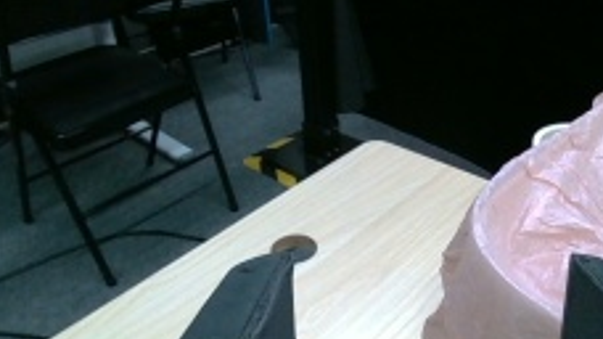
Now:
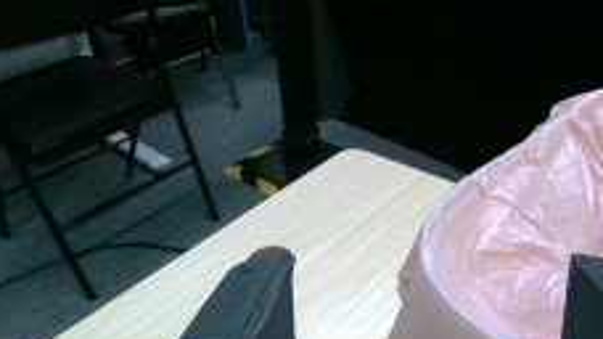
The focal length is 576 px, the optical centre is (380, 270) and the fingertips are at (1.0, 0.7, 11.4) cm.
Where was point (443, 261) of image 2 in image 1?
[492, 239]
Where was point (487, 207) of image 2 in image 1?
[533, 189]
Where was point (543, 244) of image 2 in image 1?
[587, 227]
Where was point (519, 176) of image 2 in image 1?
[564, 159]
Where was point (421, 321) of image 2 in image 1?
[472, 296]
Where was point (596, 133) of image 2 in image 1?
out of view
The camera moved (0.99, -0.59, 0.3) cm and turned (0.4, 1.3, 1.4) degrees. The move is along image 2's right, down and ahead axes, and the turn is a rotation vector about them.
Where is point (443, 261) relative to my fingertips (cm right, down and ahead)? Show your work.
Same point in image 1: (492, 239)
Lens distortion: small
Corrected for the turn = (492, 239) rotated by (-0.4, -1.3, -1.4) degrees = (478, 241)
Shift in x = 478 - 443 = 35 px
Pixels from centre = 478 - 380 = 98 px
Depth = (focal length * move right - pixels from centre * move ahead) / shift = (576 * 0.99 - 98 * 0.3) / 35 = (570.24 - 29.4) / 35 = 540.84 / 35 = 15.5 cm
Right of the camera = (x - centre x) * depth / focal length = (443 - 380) * 15.5 / 576 = 1.7 cm
Down from the camera = (y - centre y) * depth / focal length = (261 - 270) * 15.5 / 576 = -0.2 cm
Offset = (right, down, depth) - fingertips = (1.7, -0.2, 15.5) - (1.0, 0.7, 11.4) = (0.7, -0.9, 4.1) cm
Would the fingertips close on that exact spot? no
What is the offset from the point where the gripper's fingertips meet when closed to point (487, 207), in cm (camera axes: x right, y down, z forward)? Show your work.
Same point in image 1: (533, 189)
Lens distortion: small
Corrected for the turn = (533, 189) rotated by (-0.4, -1.3, -1.4) degrees = (517, 190)
Shift in x = 517 - 487 = 30 px
Pixels from centre = 517 - 380 = 137 px
Depth = (focal length * move right - pixels from centre * move ahead) / shift = (576 * 0.99 - 137 * 0.3) / 30 = (570.24 - 41.1) / 30 = 529.14 / 30 = 17.6 cm
Right of the camera = (x - centre x) * depth / focal length = (487 - 380) * 17.6 / 576 = 3.3 cm
Down from the camera = (y - centre y) * depth / focal length = (207 - 270) * 17.6 / 576 = -1.9 cm
Offset = (right, down, depth) - fingertips = (3.3, -1.9, 17.6) - (1.0, 0.7, 11.4) = (2.3, -2.6, 6.2) cm
Would the fingertips close on that exact spot? no
